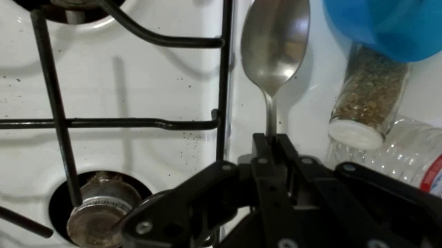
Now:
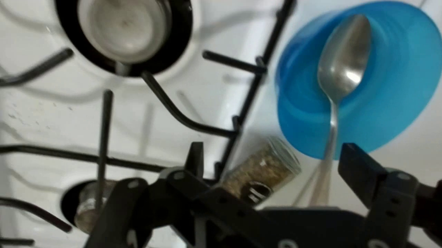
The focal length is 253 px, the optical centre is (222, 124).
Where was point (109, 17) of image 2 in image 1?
out of view
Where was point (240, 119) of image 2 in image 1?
[223, 39]
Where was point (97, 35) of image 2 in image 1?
out of view
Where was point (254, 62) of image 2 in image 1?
out of view
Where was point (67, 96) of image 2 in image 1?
[17, 65]
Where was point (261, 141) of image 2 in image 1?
hidden
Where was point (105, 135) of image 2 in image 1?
[51, 77]
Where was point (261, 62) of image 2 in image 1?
out of view
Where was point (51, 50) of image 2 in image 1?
out of view
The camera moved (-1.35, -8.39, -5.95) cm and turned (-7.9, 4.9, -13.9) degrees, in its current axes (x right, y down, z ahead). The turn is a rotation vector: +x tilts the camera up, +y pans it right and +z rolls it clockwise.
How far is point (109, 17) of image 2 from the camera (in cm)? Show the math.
Same point in image 1: out of view, so can't triangulate
Estimated depth ≈ 18.5 cm
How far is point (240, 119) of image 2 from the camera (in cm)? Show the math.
Same point in image 1: (223, 39)
Lens distortion: small
Without the rotation = (223, 39) rotated by (7.9, -4.9, 13.9) degrees = (227, -1)
Disparity in y = -1 - 119 = -120 px
Pixels from centre = -1 - 124 = -125 px
Depth = (focal length × move down - pixels from centre × move ahead) / disparity = (253 × (-8.39) - (-125) × (-5.95)) / (-120) = (-2122.67 - 743.75) / (-120) = -2866.42 / (-120) = 23.9 cm
